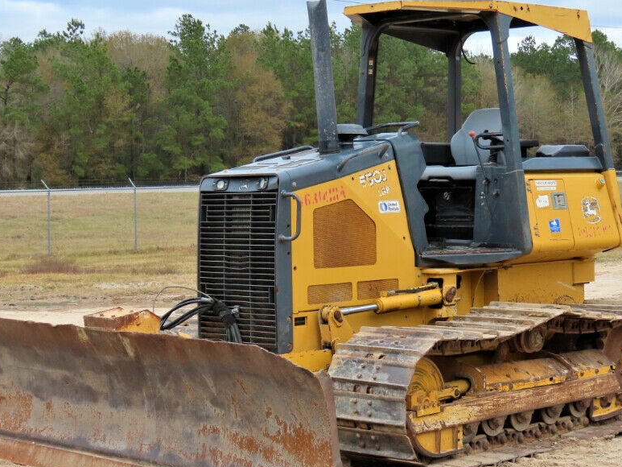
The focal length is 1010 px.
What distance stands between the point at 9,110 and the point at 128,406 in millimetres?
47907

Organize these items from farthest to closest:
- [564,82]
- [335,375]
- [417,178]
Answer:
[564,82], [417,178], [335,375]

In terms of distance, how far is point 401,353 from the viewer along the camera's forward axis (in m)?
6.57

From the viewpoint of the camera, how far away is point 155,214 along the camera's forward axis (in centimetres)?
3164

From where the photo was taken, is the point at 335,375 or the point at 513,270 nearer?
the point at 335,375

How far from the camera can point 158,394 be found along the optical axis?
6.90 m

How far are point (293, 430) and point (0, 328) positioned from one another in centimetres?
273

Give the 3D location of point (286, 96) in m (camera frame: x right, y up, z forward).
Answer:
(-1.29, 7.11, 52.09)

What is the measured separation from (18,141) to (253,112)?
12202mm

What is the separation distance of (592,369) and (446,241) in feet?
5.23

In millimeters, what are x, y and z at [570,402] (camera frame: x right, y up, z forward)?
(2082, -1354, 8059)

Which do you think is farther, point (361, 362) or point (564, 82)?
point (564, 82)

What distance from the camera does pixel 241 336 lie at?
7.29 m

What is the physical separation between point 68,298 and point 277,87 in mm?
36317

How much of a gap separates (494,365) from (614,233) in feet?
6.41

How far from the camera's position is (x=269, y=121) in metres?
51.5

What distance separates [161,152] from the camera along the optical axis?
54.0 m

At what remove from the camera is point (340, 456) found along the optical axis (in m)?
6.51

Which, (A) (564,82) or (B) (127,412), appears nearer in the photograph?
(B) (127,412)

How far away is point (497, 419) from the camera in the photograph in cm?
753

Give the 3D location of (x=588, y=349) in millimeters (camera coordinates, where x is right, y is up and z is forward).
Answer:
(2381, -997, 8598)

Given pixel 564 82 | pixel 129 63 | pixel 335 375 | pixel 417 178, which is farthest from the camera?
pixel 129 63

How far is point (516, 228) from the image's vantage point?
26.3 feet
